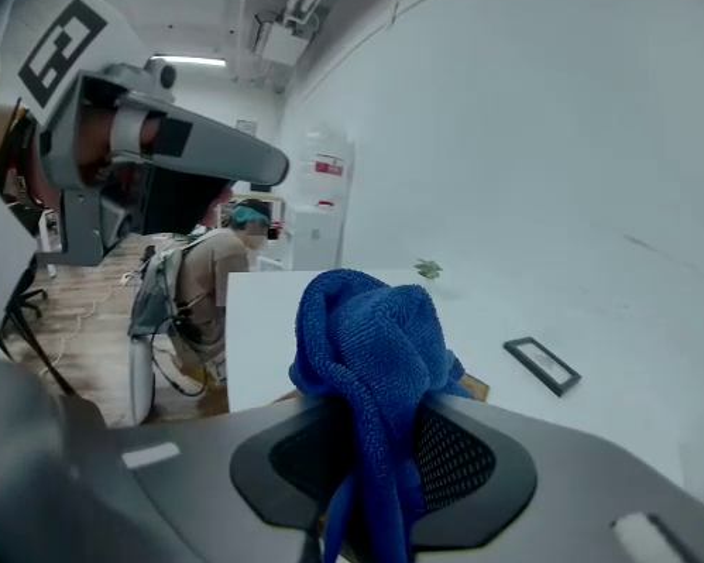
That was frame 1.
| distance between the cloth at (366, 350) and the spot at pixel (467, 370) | 302 mm |
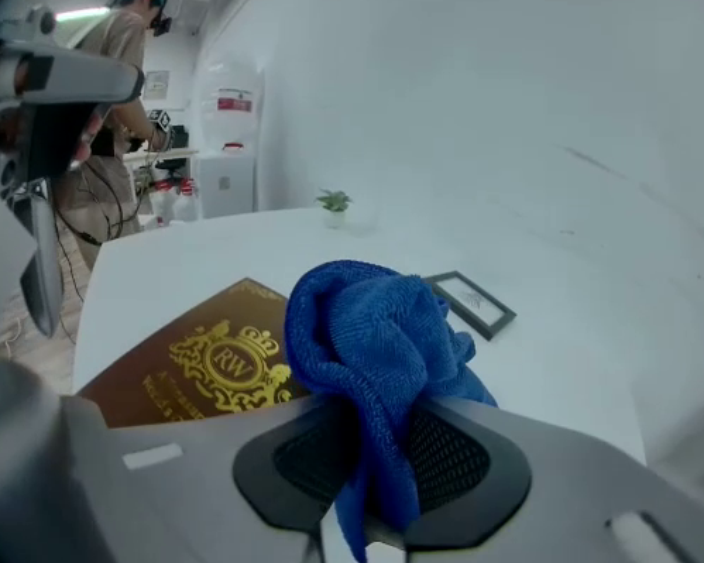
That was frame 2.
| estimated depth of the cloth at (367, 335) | 87 mm |
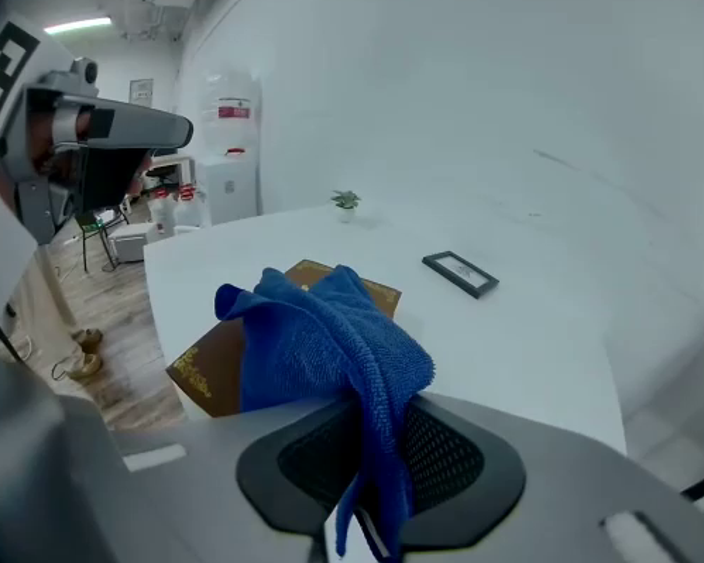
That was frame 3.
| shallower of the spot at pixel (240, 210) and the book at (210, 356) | the book at (210, 356) |
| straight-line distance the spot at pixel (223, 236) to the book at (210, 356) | 366 mm |
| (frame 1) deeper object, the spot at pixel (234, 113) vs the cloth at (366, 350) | the spot at pixel (234, 113) |
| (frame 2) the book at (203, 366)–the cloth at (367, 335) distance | 127 mm |
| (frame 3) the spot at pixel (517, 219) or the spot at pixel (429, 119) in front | the spot at pixel (517, 219) |
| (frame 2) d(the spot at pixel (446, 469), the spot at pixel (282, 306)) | 175 mm |
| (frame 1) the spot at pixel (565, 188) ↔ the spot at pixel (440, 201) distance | 389 mm |
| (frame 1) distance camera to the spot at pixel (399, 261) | 857 mm |
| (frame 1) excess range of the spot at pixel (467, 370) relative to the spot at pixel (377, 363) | 211 mm |
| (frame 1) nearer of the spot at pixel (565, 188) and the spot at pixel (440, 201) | the spot at pixel (565, 188) |
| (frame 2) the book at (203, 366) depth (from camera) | 133 mm |
